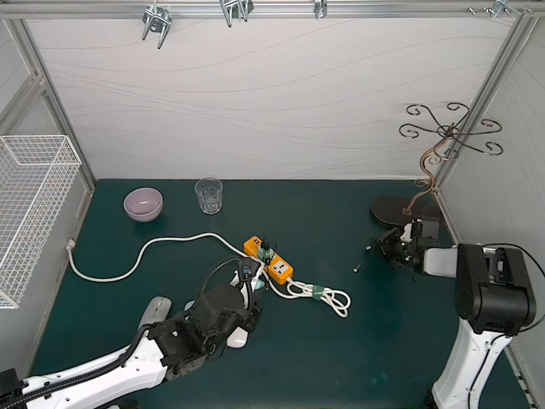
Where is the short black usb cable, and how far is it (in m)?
(357, 270), 1.018 m
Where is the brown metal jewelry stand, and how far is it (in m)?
(412, 214), 1.139 m
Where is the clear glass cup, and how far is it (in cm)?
(209, 190), 115.9 cm
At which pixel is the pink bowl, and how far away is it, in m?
(143, 204), 1.130 m
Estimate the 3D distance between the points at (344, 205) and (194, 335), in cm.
73.4
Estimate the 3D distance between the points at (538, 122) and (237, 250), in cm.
80.1
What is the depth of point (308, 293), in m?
0.962
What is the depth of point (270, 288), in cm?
98.0
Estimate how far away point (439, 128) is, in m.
0.926
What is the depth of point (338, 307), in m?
0.937
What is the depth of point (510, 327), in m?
0.558
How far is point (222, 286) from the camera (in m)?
0.604
